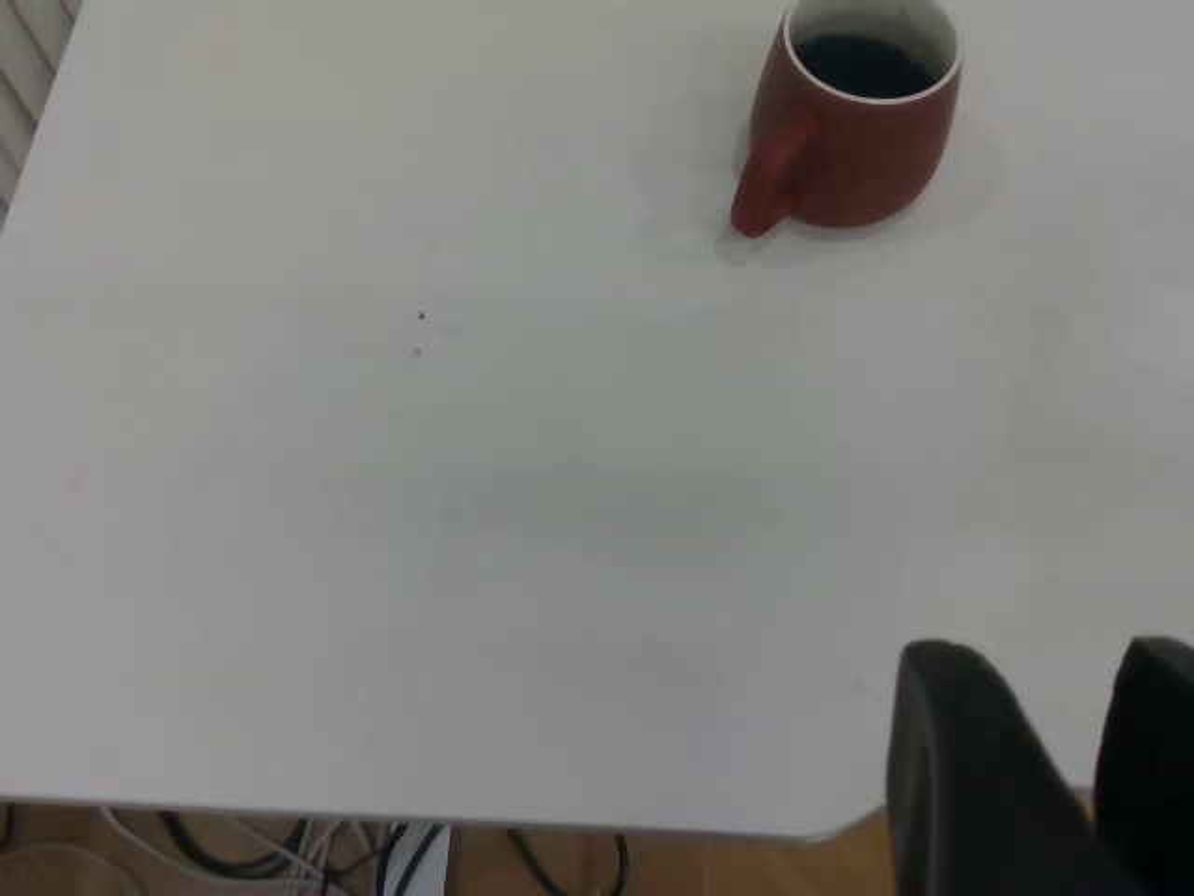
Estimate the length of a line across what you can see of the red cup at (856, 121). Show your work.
Physical size ≈ 9.1 cm
Endpoints: (753, 100), (947, 141)
Size in the image = √((947 − 753)² + (141 − 100)²) = 198 px
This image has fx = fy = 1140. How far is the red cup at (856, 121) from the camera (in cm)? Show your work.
Depth = focal length × physical size / size in the image = 1140 × 9.1 / 198 = 52.4 cm
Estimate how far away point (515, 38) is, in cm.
61.4
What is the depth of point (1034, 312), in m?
0.539
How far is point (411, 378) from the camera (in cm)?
52.5
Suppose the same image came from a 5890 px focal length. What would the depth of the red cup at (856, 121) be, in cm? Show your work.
Depth = focal length × physical size / size in the image = 5890 × 9.1 / 198 = 270.7 cm
